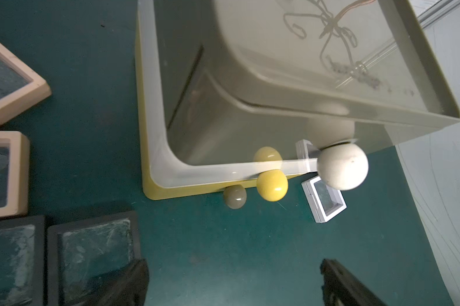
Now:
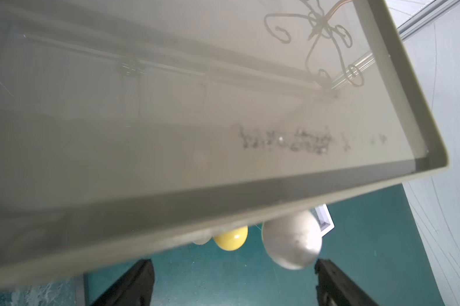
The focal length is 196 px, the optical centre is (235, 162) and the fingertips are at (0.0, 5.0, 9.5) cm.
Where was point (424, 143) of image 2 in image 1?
[439, 104]
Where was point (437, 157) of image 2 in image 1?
[449, 113]
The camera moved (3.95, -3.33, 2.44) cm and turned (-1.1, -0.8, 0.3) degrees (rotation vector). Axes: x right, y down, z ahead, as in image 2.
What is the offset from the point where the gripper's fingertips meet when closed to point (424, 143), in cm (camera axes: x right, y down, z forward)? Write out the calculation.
Same point in image 1: (439, 104)
Lens distortion: small
Corrected for the turn = (439, 104) rotated by (1.1, 0.8, -0.3) degrees = (446, 98)
Disparity in y = 98 − 143 = -45 px
Pixels from centre = 98 − 162 = -64 px
Depth = (focal length × move down − pixels from centre × move ahead) ÷ disparity = (196 × (-3.33) − (-64) × 2.44) ÷ (-45) = (-652.68 − (-156.16)) ÷ (-45) = -496.52 ÷ (-45) = 11.0 cm
Right of the camera = (x − centre x) × depth ÷ focal length = (424 − 235) × 11.0 ÷ 196 = 10.6 cm
Down from the camera = (y − centre y) × depth ÷ focal length = (143 − 162) × 11.0 ÷ 196 = -1.1 cm
Offset = (right, down, depth) − fingertips = (10.6, -1.1, 11.0) − (0.0, 5.0, 9.5) = (10.6, -6.1, 1.5) cm
Between the fingers? no
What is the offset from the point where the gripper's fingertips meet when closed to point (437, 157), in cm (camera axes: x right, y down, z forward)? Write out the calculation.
Same point in image 1: (449, 113)
Lens distortion: small
Corrected for the turn = (449, 113) rotated by (1.1, 0.8, -0.3) degrees = (456, 107)
Disparity in y = 107 − 157 = -50 px
Pixels from centre = 107 − 162 = -55 px
Depth = (focal length × move down − pixels from centre × move ahead) ÷ disparity = (196 × (-3.33) − (-55) × 2.44) ÷ (-50) = (-652.68 − (-134.2)) ÷ (-50) = -518.48 ÷ (-50) = 10.4 cm
Right of the camera = (x − centre x) × depth ÷ focal length = (437 − 235) × 10.4 ÷ 196 = 10.7 cm
Down from the camera = (y − centre y) × depth ÷ focal length = (157 − 162) × 10.4 ÷ 196 = -0.3 cm
Offset = (right, down, depth) − fingertips = (10.7, -0.3, 10.4) − (0.0, 5.0, 9.5) = (10.7, -5.3, 0.9) cm
Between the fingers? no
